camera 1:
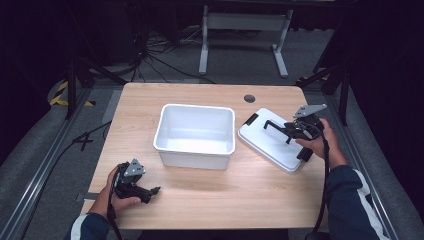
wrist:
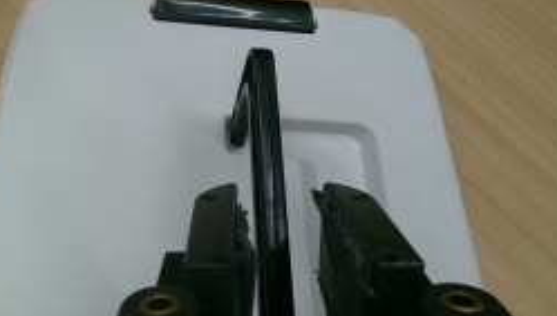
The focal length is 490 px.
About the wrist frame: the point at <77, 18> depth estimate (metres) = 0.190
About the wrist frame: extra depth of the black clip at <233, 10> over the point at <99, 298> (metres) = 0.063
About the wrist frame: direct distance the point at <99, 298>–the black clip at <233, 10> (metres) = 0.128
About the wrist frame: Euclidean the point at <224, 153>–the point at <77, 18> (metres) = 0.081
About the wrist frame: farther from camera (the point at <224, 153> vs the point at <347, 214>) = point at <224, 153>
